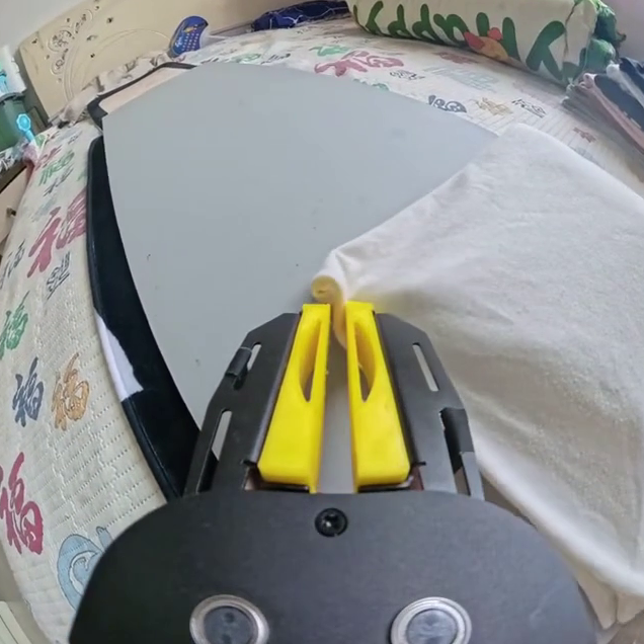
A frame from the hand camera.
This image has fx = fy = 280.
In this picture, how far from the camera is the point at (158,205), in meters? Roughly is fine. 0.32 m
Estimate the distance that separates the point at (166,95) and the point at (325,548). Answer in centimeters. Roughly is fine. 104 cm
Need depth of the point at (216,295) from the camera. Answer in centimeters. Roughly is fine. 24 cm
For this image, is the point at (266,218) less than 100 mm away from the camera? No
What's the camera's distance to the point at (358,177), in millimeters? 285 mm
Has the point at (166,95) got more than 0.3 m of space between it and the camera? Yes
